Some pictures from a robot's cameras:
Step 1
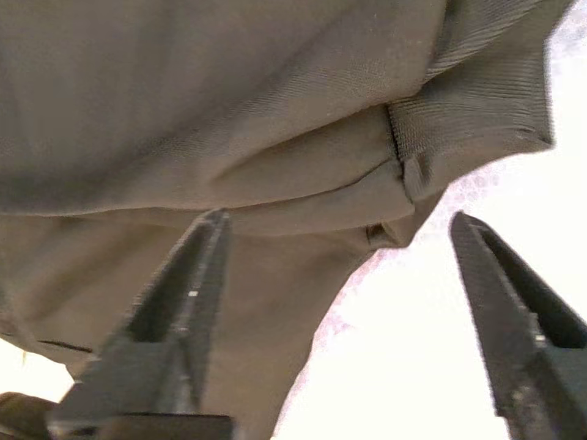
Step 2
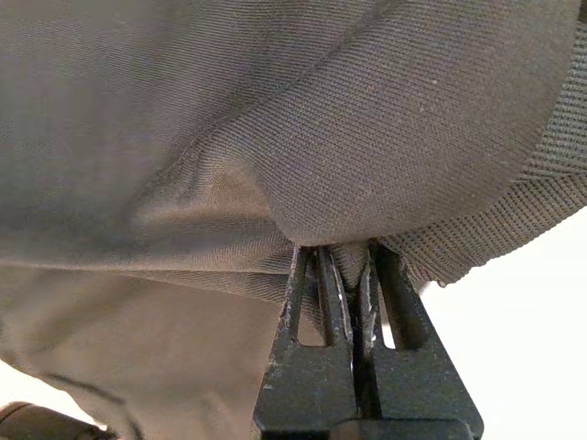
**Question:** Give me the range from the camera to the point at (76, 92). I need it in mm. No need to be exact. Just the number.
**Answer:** 171

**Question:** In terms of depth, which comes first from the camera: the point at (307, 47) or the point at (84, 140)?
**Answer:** point at (307, 47)

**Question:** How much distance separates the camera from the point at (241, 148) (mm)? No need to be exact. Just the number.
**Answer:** 134

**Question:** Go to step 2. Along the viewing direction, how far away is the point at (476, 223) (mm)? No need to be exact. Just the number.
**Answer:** 118

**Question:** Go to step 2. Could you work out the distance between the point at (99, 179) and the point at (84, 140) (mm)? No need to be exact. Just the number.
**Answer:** 18

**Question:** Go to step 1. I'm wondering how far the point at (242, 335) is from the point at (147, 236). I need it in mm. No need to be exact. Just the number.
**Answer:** 91

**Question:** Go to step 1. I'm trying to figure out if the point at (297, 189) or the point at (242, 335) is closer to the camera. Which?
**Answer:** point at (297, 189)

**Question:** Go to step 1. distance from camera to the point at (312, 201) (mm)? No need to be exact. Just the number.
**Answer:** 210

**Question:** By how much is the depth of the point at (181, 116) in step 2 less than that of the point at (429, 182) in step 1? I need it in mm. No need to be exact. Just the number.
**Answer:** 31

